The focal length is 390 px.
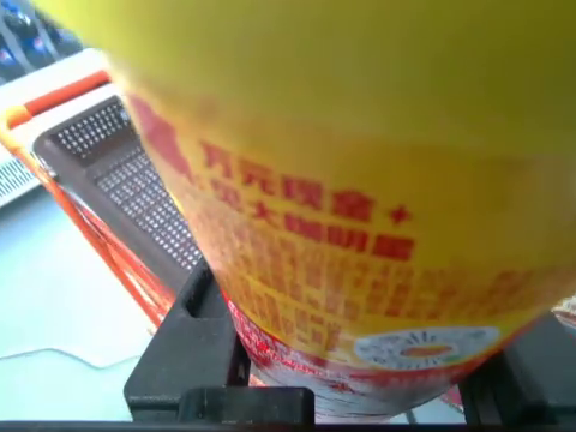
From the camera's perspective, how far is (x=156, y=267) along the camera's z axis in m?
0.46

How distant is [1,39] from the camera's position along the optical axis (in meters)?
1.49

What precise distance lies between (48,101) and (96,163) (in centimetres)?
11.0

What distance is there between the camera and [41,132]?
2.011 ft

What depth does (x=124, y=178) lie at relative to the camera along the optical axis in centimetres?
63.8

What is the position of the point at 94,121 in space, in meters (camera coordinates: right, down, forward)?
(-0.309, -0.151, 0.650)

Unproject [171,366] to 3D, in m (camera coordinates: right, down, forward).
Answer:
(-0.022, 0.029, 0.076)

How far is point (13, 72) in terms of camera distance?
1549 millimetres

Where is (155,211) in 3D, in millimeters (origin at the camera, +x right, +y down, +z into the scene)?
(-197, -6, 600)

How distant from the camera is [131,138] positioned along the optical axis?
673 mm

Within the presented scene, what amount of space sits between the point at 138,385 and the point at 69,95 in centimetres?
66.8

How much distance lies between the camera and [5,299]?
1420mm

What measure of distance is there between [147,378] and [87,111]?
0.65 metres

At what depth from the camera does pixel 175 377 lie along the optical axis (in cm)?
7.4

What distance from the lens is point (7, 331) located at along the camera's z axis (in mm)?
1347
